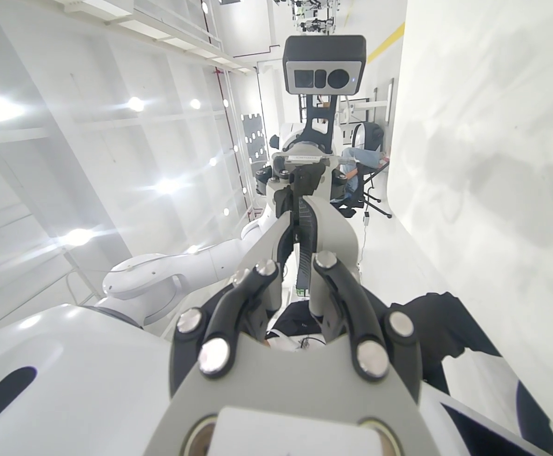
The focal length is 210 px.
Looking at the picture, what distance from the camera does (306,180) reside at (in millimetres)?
147

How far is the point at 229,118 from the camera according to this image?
6178mm

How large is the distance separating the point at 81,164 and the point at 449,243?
4427 millimetres

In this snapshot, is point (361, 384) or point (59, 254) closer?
point (361, 384)

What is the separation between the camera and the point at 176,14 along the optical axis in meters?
4.256

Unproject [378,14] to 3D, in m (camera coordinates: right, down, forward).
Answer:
(1.353, -2.839, 2.390)

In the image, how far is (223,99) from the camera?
5.991 meters

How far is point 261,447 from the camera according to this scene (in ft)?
0.162

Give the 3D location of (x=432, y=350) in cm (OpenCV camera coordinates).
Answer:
(47.5, 36.8, 61.8)

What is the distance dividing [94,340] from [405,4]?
9.779ft

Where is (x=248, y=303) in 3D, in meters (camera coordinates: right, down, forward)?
(-0.009, 0.027, 0.078)

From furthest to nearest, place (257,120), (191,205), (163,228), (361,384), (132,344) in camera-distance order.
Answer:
(257,120)
(191,205)
(163,228)
(132,344)
(361,384)

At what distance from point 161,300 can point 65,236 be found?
4.027m

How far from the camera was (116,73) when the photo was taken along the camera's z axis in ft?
11.990

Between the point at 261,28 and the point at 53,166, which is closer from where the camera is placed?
the point at 53,166

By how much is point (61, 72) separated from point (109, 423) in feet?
15.436

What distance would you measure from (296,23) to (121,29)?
393.4 centimetres

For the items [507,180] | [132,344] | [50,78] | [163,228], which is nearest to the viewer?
[507,180]

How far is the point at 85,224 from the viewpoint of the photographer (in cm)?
359.2

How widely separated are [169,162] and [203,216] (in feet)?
4.846

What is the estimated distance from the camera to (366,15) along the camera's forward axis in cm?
287.7

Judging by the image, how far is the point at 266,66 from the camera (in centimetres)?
558.0

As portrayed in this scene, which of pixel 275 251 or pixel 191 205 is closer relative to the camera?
pixel 275 251
